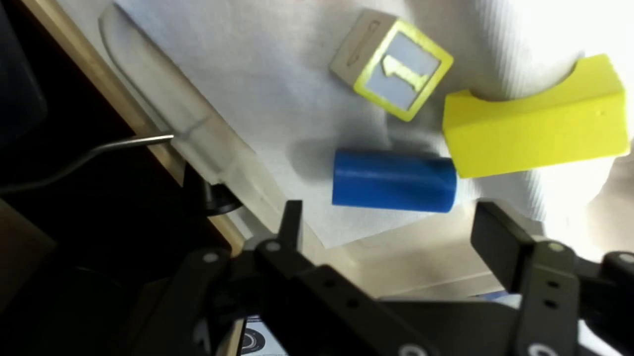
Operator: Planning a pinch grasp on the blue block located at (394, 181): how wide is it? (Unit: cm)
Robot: 3.0 cm
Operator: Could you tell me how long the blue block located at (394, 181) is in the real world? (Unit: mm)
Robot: 62 mm
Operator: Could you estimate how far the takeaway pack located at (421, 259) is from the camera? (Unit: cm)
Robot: 25.0 cm
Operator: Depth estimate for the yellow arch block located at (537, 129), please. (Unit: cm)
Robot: 14.0 cm
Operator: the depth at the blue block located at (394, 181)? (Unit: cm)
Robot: 18.2 cm
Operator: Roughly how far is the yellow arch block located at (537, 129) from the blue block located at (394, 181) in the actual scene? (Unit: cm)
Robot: 6.6 cm
